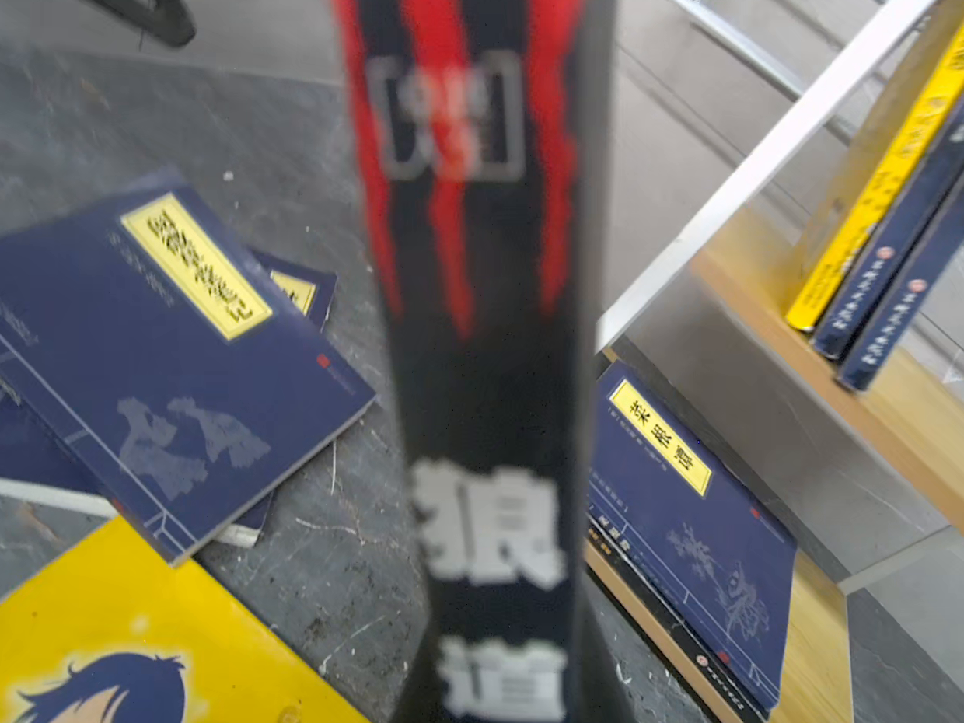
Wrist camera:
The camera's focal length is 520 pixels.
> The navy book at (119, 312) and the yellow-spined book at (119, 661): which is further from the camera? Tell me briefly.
The navy book is farther.
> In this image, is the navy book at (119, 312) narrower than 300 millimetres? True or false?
True.
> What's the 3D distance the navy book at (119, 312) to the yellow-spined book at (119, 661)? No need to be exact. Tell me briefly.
It's about 156 millimetres.
